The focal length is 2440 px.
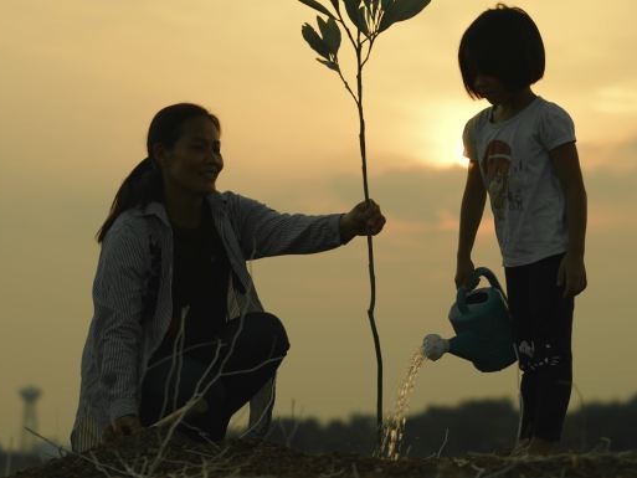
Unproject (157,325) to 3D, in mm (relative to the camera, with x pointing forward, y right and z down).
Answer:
(9331, -617, 332)

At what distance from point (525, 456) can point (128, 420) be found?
187 centimetres

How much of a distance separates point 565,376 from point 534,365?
0.44 feet

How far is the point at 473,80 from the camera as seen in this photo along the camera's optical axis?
8859mm

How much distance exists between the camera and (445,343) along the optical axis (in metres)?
9.50

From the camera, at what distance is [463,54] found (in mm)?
8896

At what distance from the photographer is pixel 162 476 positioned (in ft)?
26.3

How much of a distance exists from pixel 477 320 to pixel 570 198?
3.18ft

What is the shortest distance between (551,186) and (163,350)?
1.69m

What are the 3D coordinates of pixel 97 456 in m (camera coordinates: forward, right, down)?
(8.47, -0.77, 0.75)

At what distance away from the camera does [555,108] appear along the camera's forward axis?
28.7 feet

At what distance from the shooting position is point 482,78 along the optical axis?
8777mm

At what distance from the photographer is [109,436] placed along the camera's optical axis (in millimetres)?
8767

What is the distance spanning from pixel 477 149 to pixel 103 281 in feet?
4.94

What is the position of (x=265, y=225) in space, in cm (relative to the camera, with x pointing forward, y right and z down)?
(984, -22, -6)

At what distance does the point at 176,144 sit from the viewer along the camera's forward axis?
9197 millimetres

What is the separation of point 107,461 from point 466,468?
4.96 ft

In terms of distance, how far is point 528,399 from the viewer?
29.7 ft
